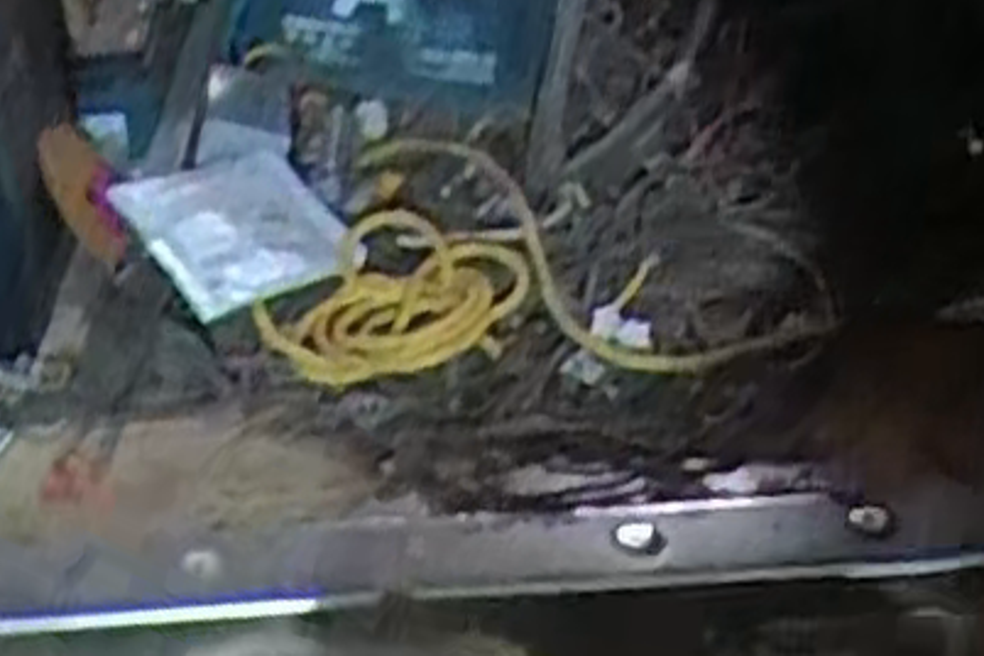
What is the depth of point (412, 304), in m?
0.785
